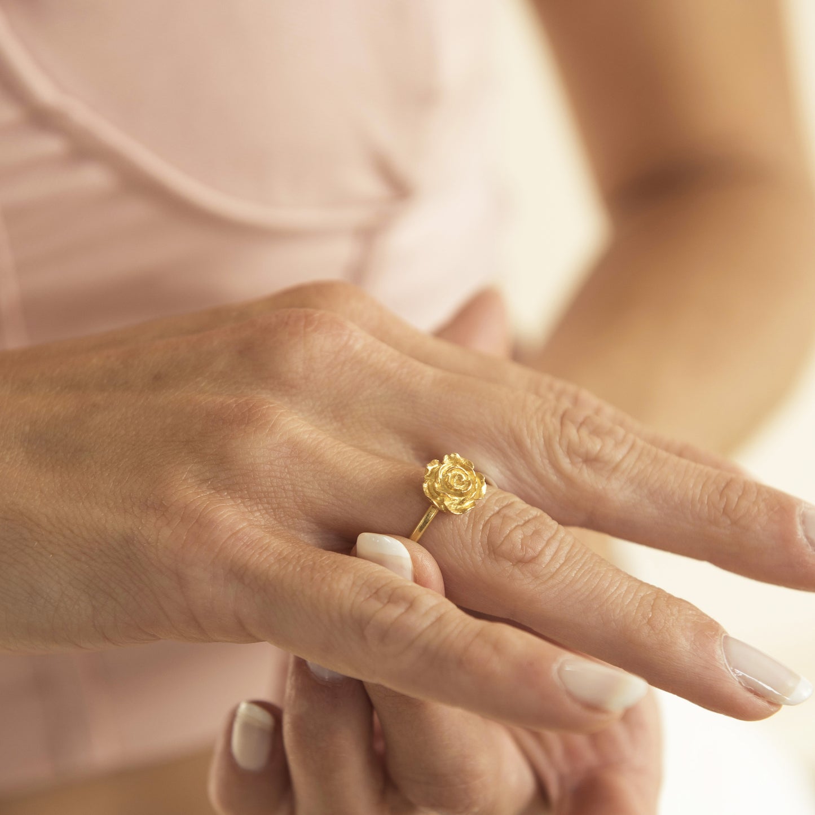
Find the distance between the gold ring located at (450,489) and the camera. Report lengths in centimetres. 21.3 cm
